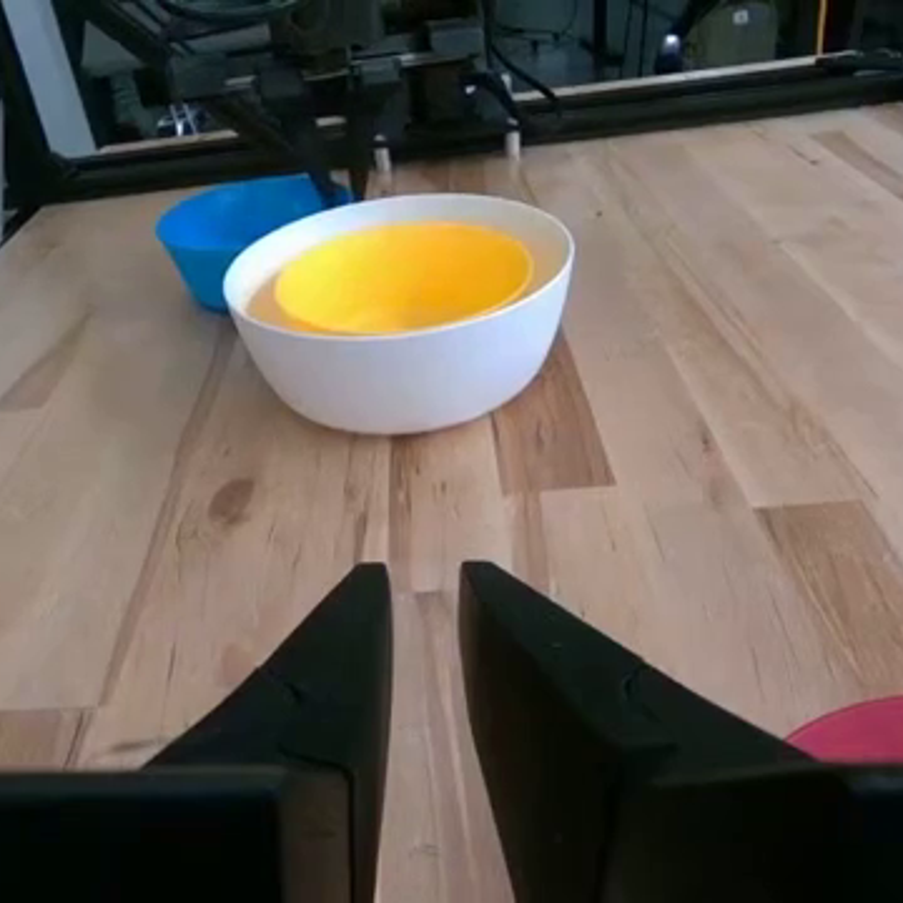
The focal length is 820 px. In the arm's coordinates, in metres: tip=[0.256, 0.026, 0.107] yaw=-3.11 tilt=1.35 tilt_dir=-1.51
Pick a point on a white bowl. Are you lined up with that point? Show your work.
White bowl: at (405, 352)
Spot straight below the gripper: below the picture
Error right in the picture: about 0.002 m
Error up in the picture: about 0.199 m
Picture right, in the arm's axes = (cos(yaw), sin(yaw)) = (cos(-3.11), sin(-3.11)) = (-1.000, -0.032)
Picture up, in the arm's axes = (-sin(yaw), cos(yaw)) = (0.032, -1.000)
Move = error right * picture right + error up * picture up = 0.002 * (-1.000, -0.032) + 0.199 * (0.032, -1.000) = (0.004, -0.199) m
New position = tip + move = (0.256, 0.026) + (0.004, -0.199) = (0.260, -0.173) m
Distance to move = sqrt(0.004^2 + (-0.199)^2) = 0.199 m
Lined up (within 0.02 m)? 0.199 >= 0.02, so no
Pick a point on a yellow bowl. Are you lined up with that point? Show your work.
Yellow bowl: at (405, 272)
Spot straight below the gripper: below the picture
Error right in the picture: about 0.007 m
Error up in the picture: about 0.318 m
Picture right, in the arm's axes = (cos(yaw), sin(yaw)) = (cos(-3.11), sin(-3.11)) = (-1.000, -0.032)
Picture up, in the arm's axes = (-sin(yaw), cos(yaw)) = (0.032, -1.000)
Move = error right * picture right + error up * picture up = 0.007 * (-1.000, -0.032) + 0.318 * (0.032, -1.000) = (0.003, -0.318) m
New position = tip + move = (0.256, 0.026) + (0.003, -0.318) = (0.259, -0.292) m
Distance to move = sqrt(0.003^2 + (-0.318)^2) = 0.318 m
Lined up (within 0.02 m)? 0.318 >= 0.02, so no
